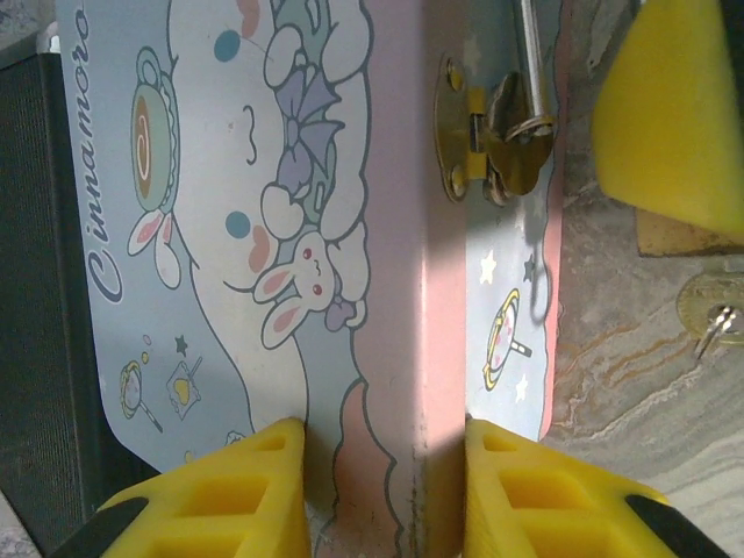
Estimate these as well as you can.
- gripper advance to level with the pastel tin at pixel (234, 233) (inches): 1
- the pastel tin at pixel (234, 233) horizontal side vs hand: left
